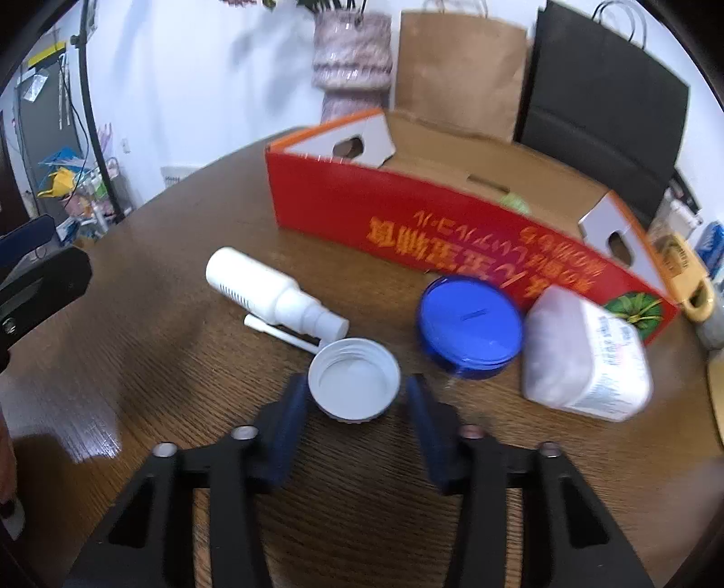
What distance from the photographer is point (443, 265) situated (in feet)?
0.576

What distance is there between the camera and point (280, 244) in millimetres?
208

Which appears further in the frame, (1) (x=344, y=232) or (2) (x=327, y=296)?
(1) (x=344, y=232)

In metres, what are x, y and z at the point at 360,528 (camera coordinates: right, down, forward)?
(0.001, 0.092, 0.089)

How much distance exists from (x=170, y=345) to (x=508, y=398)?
200mm

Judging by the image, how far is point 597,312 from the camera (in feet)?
0.379

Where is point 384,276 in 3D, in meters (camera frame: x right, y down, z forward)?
(0.018, -0.020, 0.186)

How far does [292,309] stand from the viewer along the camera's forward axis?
5.42 inches

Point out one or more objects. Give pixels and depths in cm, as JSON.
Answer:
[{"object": "red cardboard box", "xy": [452, 230], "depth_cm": 15.3}, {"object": "white spray bottle", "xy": [267, 284], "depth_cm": 14.2}, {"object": "white screw cap", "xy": [354, 379], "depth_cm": 12.1}, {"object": "blue lid", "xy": [470, 326], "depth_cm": 14.3}, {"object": "wooden table", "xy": [180, 362], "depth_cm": 13.6}, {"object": "thin white stick", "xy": [281, 334], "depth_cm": 14.6}]

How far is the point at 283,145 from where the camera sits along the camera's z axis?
182 mm

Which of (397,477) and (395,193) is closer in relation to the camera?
(397,477)

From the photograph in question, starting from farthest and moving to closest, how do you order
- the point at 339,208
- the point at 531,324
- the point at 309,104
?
the point at 309,104 → the point at 339,208 → the point at 531,324

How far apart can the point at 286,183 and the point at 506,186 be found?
0.280 metres

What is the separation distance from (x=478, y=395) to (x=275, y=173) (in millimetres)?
196

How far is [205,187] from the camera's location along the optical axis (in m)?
0.289

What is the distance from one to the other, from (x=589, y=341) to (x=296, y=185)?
0.206 meters

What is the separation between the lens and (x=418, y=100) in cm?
34.7

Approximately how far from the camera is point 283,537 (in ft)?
0.274
